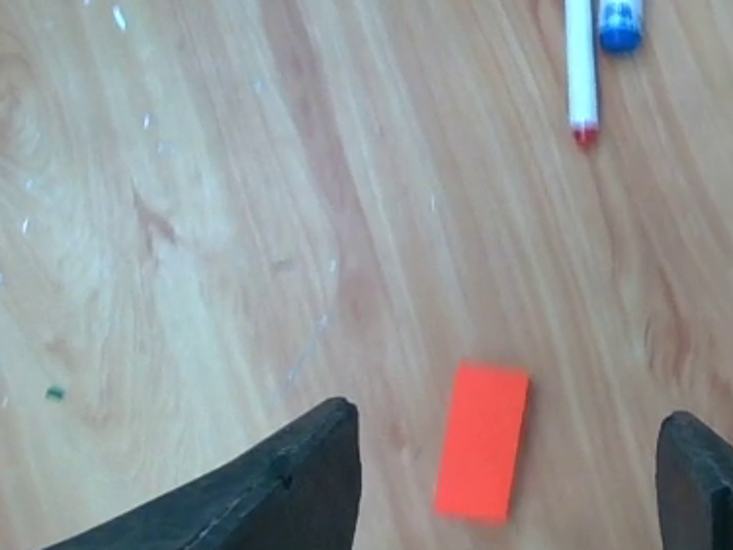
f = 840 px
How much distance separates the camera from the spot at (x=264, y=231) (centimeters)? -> about 30.5 cm
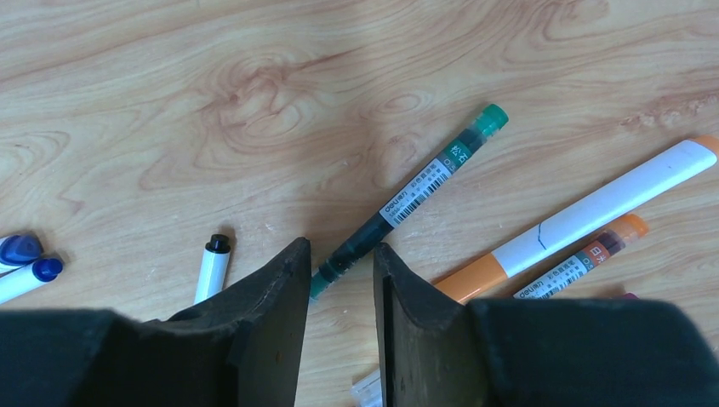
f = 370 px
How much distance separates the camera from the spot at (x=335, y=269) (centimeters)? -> about 14.9 cm
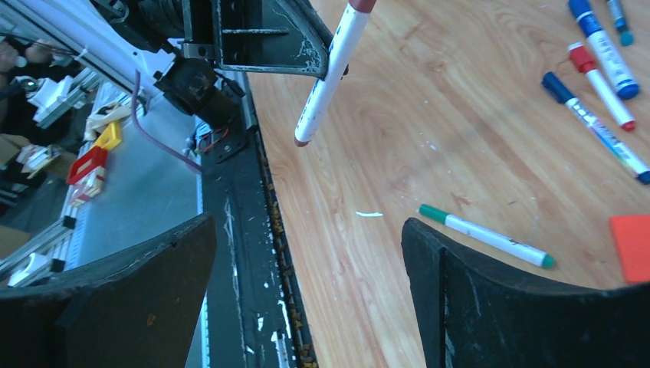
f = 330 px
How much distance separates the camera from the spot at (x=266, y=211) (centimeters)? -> about 46.5 cm
